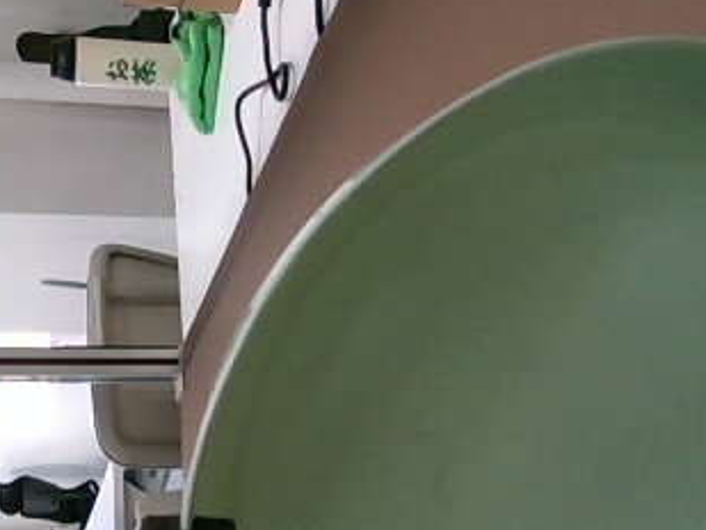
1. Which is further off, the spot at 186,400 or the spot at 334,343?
The spot at 186,400
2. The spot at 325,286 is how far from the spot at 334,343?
Approx. 1.3 centimeters
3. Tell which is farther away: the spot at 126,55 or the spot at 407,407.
The spot at 126,55
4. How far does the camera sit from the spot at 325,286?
Approx. 15.7 centimeters
